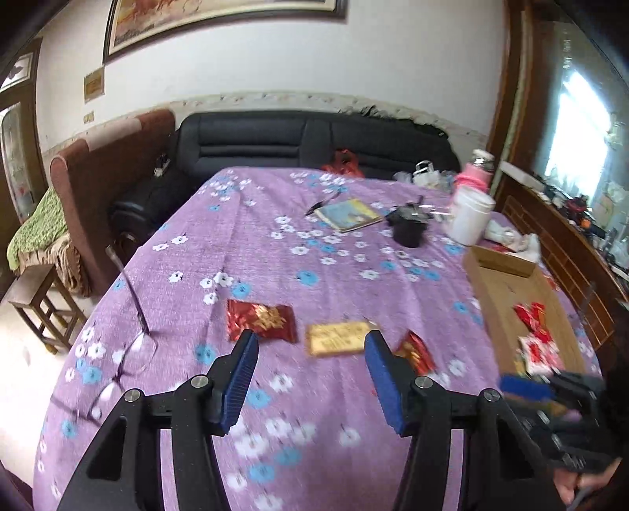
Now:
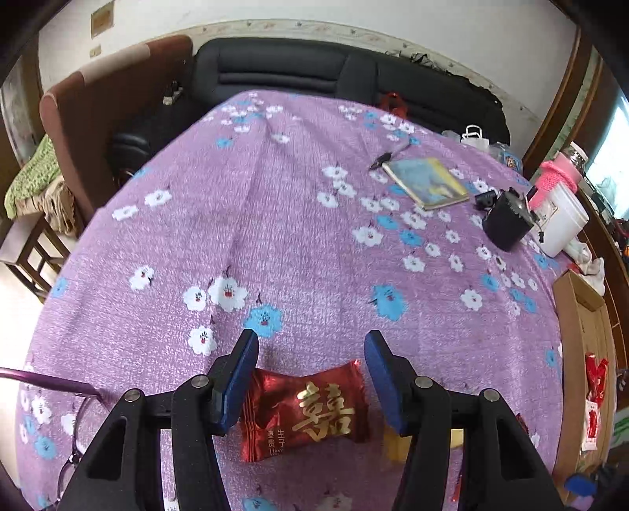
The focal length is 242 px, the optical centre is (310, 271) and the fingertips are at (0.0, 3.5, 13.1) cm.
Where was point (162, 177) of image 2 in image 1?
[180, 229]
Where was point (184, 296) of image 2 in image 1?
[200, 283]
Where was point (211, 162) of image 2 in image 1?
[208, 219]
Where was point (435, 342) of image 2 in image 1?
[338, 295]
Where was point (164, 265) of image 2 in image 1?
[188, 270]
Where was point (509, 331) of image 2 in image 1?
[404, 290]
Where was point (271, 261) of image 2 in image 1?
[245, 265]
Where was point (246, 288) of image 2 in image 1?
[232, 277]
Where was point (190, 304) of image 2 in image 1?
[203, 285]
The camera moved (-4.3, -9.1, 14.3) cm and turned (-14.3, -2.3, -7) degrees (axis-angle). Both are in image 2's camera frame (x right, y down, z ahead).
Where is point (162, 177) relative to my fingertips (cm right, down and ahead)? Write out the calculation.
Match in image 1: (180, 229)
Lens distortion: too large to triangulate
Estimated depth ≈ 20.0 cm
Right of the camera ≈ -15.1 cm
Down from the camera ≈ -9.6 cm
From the fingertips = (right, down, depth) − fingertips = (-15.1, -9.6, 20.0) − (0.0, 3.5, 13.1) = (-15.1, -13.1, 6.9) cm
Between the fingers? no
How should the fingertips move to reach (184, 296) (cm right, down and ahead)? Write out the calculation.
Match in image 1: (200, 283)
Lens distortion: significant, but it mostly cancels in the depth
With the camera's turn undone = (200, 283) rotated by (14.3, 2.3, 7) degrees = (212, 209)
Disparity in y = 209 − 296 = -87 px
Pixels from centre = 209 − 271 = -62 px
Depth = (focal length × move down − pixels from centre × move ahead) ÷ disparity = (242 × (-9.1) − (-62) × 14.3) ÷ (-87) = (-2202.2 − (-886.6)) ÷ (-87) = -1315.6 ÷ (-87) = 15.1 cm
Right of the camera ≈ -8.8 cm
Down from the camera ≈ 1.8 cm
From the fingertips = (right, down, depth) − fingertips = (-8.8, 1.8, 15.1) − (0.0, 3.5, 13.1) = (-8.8, -1.7, 2.0) cm
Between the fingers? no
